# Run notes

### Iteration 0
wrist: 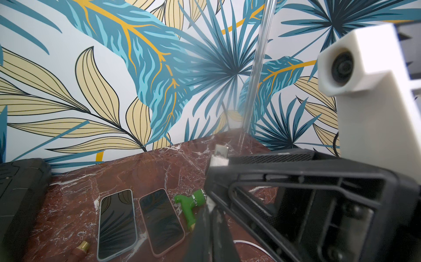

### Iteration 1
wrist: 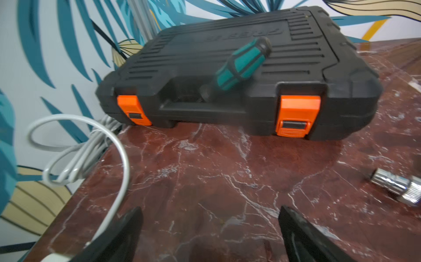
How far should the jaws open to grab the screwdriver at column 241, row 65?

29 millimeters.

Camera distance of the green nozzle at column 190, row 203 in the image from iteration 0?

390 millimeters.

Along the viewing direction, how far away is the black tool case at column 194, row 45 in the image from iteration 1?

267 millimeters.

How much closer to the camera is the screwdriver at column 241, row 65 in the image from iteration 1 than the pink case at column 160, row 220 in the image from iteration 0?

209 millimeters.

